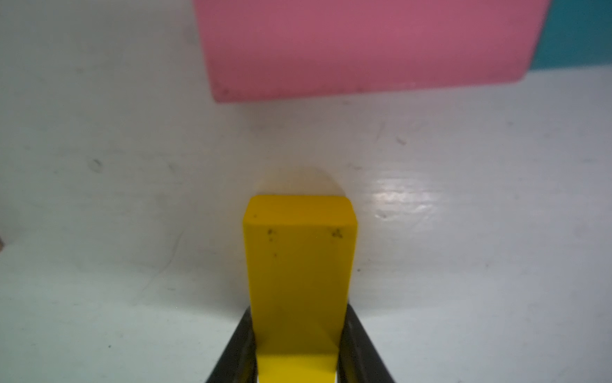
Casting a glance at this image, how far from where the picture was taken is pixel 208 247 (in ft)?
0.250

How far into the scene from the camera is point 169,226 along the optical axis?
0.235 feet

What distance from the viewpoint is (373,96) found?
2.10 inches

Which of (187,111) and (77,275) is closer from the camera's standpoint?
(187,111)

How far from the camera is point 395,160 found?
0.200 feet

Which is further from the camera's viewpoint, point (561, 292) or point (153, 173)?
point (561, 292)

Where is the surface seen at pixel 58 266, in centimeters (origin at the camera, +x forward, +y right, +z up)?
(7.8, -8.4, -2.4)

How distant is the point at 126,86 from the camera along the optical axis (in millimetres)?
54

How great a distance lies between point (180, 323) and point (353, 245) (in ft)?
0.258

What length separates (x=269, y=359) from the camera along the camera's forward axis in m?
0.082

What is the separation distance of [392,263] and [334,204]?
3.3 centimetres

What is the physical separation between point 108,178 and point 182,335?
0.223 feet

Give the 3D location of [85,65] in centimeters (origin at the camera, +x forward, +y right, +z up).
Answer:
(5.2, -5.1, 2.7)

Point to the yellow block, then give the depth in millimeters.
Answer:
(299, 259), 64 millimeters

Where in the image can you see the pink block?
(367, 31)

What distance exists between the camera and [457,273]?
8.2 centimetres

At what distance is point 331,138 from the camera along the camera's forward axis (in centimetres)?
5.7

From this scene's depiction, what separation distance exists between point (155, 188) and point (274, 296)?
0.148 ft

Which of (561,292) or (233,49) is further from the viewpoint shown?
(561,292)
